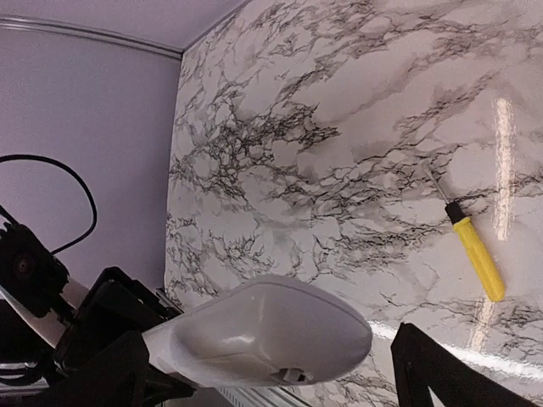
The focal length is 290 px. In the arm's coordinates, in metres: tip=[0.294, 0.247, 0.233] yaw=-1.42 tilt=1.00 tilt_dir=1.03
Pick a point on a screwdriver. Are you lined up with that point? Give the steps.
Screwdriver: at (481, 260)
Going straight down, the gripper lands at: (271, 347)
Offset right in the picture ≈ 0.037 m
Offset up in the picture ≈ 0.011 m
Picture right, in the arm's axes = (cos(yaw), sin(yaw)) = (cos(-1.42), sin(-1.42)) = (0.150, -0.989)
Picture up, in the arm's axes = (-sin(yaw), cos(yaw)) = (0.989, 0.150)
Move = offset right × picture right + offset up × picture up = 0.037 × (0.150, -0.989) + 0.011 × (0.989, 0.150) = (0.016, -0.035) m
New position = tip + move = (0.294, 0.247) + (0.016, -0.035) = (0.310, 0.212) m
Distance to move = √(0.016² + (-0.035)²) = 0.038 m
Lined up (within 0.02 m)? 0.038 ≥ 0.02, so no
